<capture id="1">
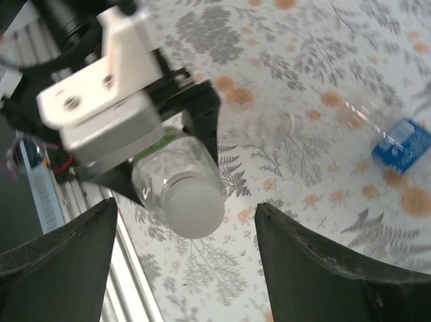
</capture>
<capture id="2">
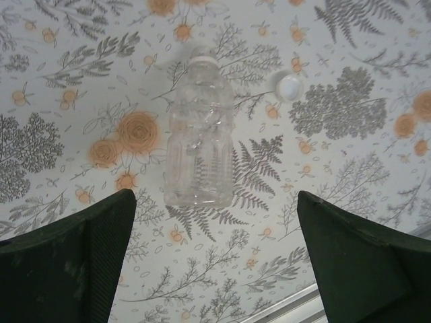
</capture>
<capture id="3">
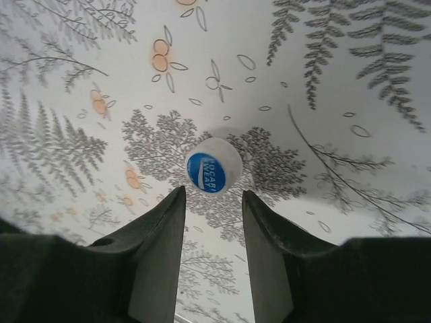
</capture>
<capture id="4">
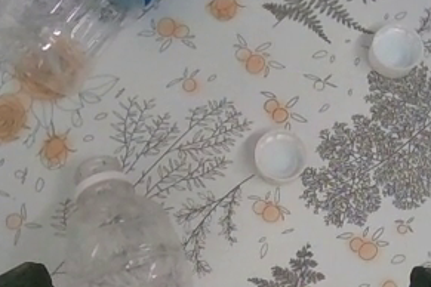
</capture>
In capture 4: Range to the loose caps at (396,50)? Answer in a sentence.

The depth of the loose caps at (396,50) is 35.8 centimetres.

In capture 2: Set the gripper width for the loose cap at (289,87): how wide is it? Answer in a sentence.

The span of the loose cap at (289,87) from edge to edge is 3.4 centimetres.

